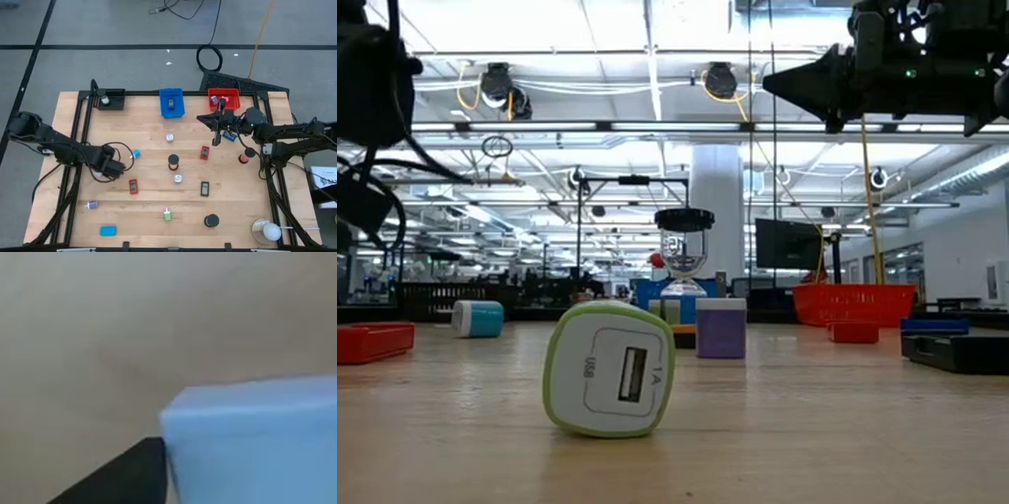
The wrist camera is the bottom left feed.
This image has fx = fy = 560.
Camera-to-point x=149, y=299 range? Depth: 0.116 meters.
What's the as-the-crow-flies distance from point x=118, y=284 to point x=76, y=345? That's roughly 0.018 meters.
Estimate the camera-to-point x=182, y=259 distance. About 0.110 meters.
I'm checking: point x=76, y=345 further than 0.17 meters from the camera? Nope
